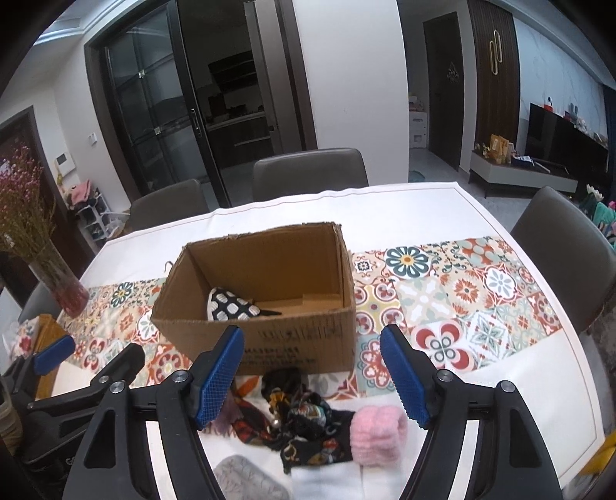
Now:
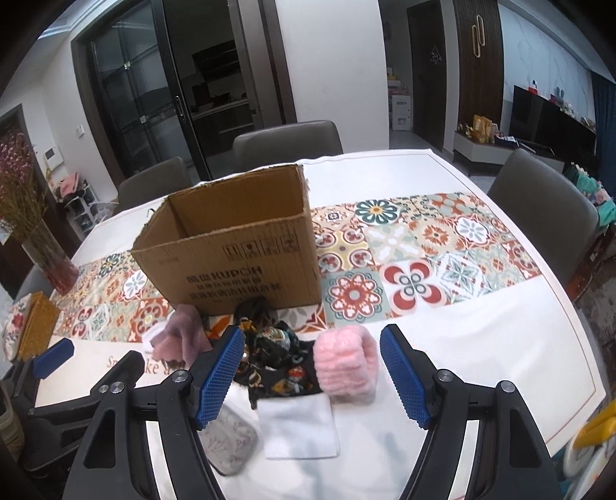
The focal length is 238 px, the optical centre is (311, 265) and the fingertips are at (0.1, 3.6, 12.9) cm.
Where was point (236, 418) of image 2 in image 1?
[270, 482]
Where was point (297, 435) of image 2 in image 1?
[327, 495]
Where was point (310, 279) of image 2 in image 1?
[347, 355]
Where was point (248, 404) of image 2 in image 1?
[281, 468]
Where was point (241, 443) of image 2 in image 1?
out of view
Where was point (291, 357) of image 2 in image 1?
[325, 430]
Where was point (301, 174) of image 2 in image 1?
[339, 236]
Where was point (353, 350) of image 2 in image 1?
[390, 434]
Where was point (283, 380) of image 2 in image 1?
[318, 453]
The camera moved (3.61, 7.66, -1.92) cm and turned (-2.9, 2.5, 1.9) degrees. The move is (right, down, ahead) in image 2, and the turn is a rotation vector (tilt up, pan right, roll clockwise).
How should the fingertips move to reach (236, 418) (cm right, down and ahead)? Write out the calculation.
Match in image 1: (270, 482)
Lens distortion: too large to triangulate
Estimated depth ≈ 21.7 cm
Right of the camera ≈ -8.5 cm
Down from the camera ≈ 17.2 cm
From the fingertips = (right, down, depth) − fingertips = (-8.5, 17.2, 21.7) − (0.1, 3.6, 12.9) = (-8.6, 13.6, 8.8) cm
Is that point where the fingertips would close? no
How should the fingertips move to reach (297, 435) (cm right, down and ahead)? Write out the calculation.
Match in image 1: (327, 495)
Lens distortion: too large to triangulate
Estimated depth ≈ 21.7 cm
Right of the camera ≈ -1.6 cm
Down from the camera ≈ 19.2 cm
From the fingertips = (right, down, depth) − fingertips = (-1.6, 19.2, 21.7) − (0.1, 3.6, 12.9) = (-1.7, 15.6, 8.8) cm
Is that point where the fingertips would close? no
